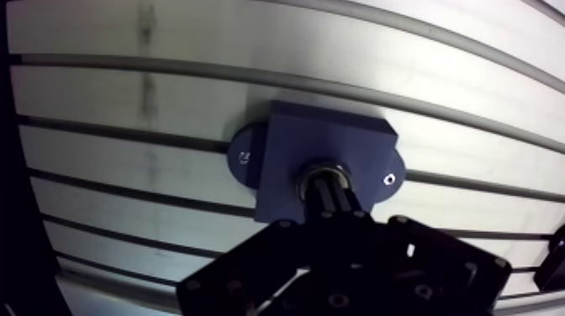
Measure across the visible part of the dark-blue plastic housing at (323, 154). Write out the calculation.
Actual size ≈ 10.5 cm
Edge pixels: (230, 172), (397, 140)
Size in the image = √((397 - 230)² + (172 - 140)²) = 170 px
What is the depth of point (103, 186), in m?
0.234
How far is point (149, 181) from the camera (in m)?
0.225
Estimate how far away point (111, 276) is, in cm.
28.3
